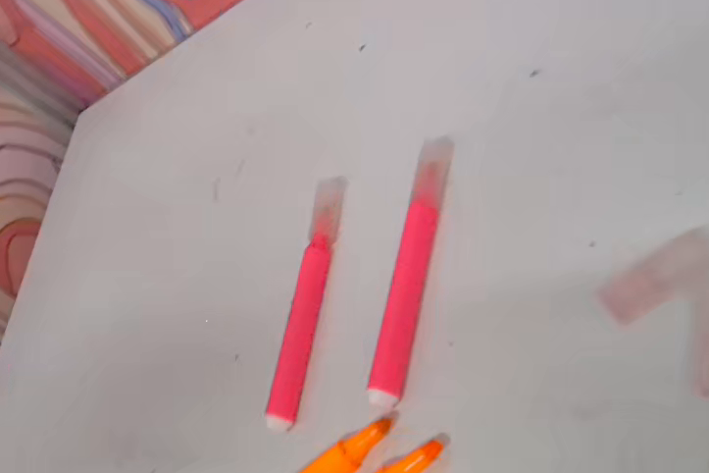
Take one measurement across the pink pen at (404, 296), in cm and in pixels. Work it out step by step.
Real size ~ 14.3 cm
Edges: (381, 407), (438, 139)
Size in the image = sqrt((438 - 381)**2 + (407 - 139)**2) = 274 px
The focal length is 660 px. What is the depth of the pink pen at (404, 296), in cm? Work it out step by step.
Distance from the camera = focal length * real size / size in the image = 660 * 14.3 / 274 = 34.4 cm
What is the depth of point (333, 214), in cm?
39.5
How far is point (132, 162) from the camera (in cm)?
63.4
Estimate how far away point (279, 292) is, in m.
0.398
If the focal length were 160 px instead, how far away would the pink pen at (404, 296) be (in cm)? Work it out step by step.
Distance from the camera = focal length * real size / size in the image = 160 * 14.3 / 274 = 8.4 cm
